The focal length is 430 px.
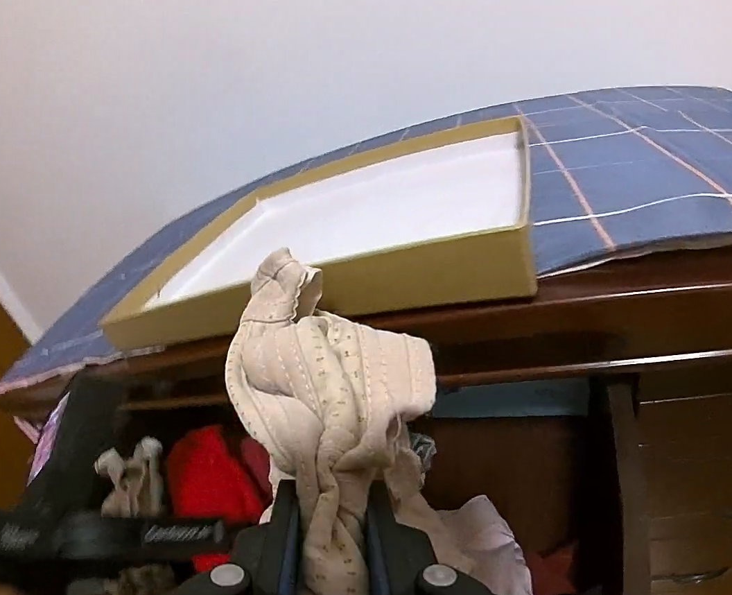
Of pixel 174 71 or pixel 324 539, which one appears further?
pixel 174 71

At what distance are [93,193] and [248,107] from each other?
418 mm

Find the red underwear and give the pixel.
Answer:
[205,475]

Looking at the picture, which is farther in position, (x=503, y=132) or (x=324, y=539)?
(x=503, y=132)

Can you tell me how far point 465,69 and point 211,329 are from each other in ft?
1.856

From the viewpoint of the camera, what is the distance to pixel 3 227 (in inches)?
33.66

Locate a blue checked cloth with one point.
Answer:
[669,156]

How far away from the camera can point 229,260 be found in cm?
38.0

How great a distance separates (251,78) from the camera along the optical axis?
63.7cm

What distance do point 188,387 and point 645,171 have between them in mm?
330

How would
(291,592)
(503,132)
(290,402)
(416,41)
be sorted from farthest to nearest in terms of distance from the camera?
1. (416,41)
2. (503,132)
3. (290,402)
4. (291,592)

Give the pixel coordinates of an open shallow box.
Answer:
(358, 225)

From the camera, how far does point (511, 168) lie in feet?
1.017

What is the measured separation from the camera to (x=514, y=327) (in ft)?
0.532

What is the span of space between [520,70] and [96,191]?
85.0 cm

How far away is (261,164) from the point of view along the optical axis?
2.393 ft

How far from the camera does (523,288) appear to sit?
0.510 ft

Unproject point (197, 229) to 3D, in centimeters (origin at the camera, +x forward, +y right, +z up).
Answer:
(61.8, -25.3, 11.2)

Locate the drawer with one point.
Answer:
(524, 461)

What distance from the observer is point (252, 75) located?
63.3 centimetres

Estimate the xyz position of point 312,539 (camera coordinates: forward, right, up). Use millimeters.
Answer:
(86, -12, -55)
